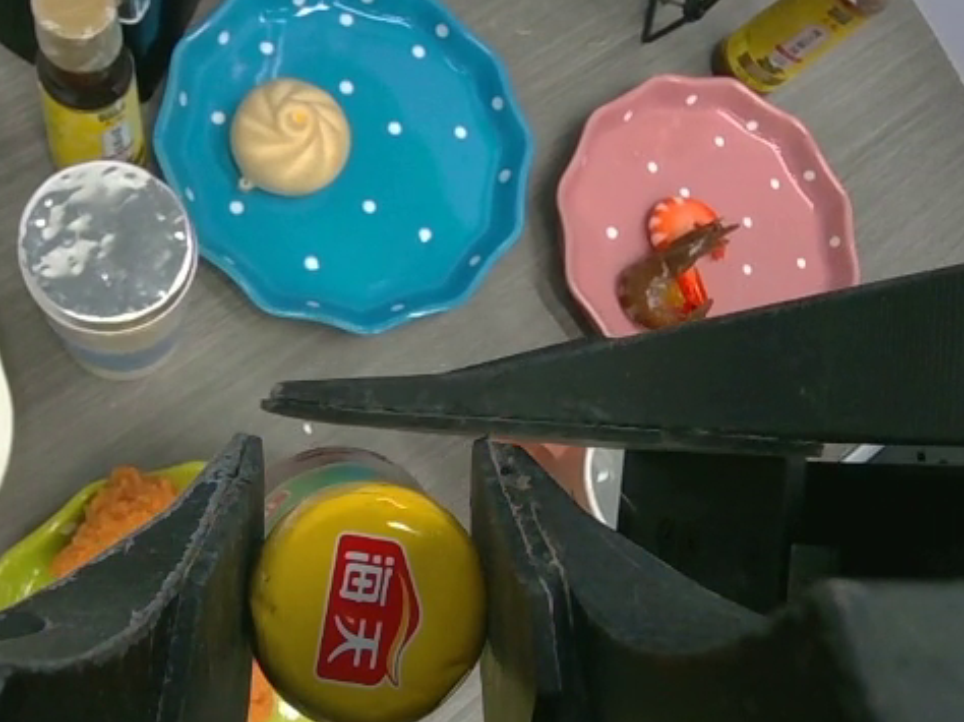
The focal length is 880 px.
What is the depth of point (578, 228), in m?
0.50
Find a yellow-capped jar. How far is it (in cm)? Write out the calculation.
Location: (365, 588)
Edge pixels: (251, 590), (483, 590)
Size in pixels = 483 - 251 = 232 px
Physical size: about 3.0 cm
Depth = focal length * physical size / size in pixels = 880 * 3.0 / 232 = 11.4 cm
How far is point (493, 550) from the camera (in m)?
0.11
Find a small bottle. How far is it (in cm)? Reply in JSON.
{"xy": [796, 29], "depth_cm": 48.5}
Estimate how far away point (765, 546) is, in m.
0.15
